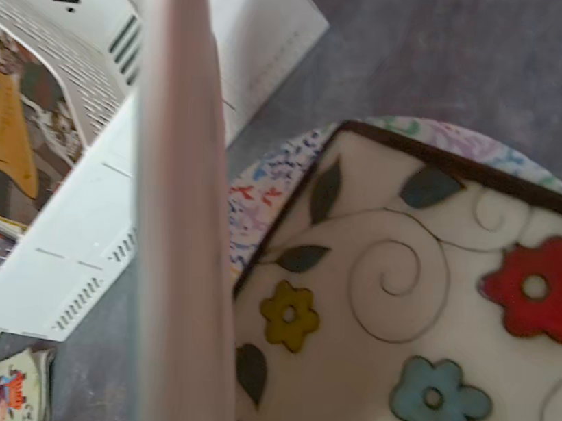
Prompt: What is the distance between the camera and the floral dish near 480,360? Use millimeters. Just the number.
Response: 200

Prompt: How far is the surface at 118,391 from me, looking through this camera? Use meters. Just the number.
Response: 0.328

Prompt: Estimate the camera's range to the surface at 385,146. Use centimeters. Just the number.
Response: 25.0

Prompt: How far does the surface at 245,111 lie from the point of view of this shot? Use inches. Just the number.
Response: 12.9

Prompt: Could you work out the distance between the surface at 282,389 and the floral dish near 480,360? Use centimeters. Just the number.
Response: 9.3

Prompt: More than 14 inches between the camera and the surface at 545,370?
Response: nope

